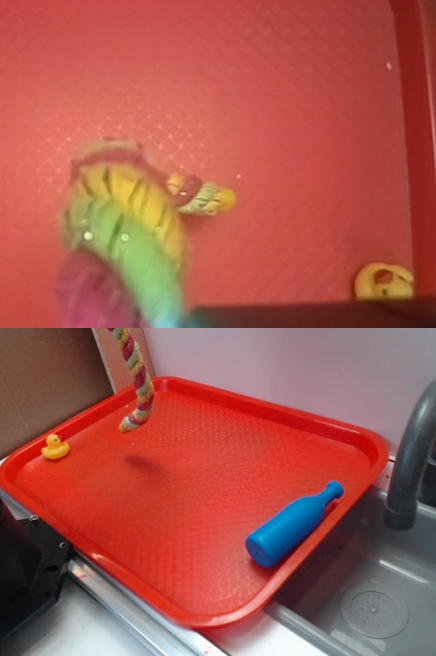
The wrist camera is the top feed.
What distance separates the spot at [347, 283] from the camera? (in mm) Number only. 301
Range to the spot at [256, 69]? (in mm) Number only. 308
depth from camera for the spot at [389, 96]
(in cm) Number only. 32.2
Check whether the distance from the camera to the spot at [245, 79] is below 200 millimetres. no
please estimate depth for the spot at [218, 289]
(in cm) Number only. 28.4
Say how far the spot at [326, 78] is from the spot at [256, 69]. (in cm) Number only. 4.4
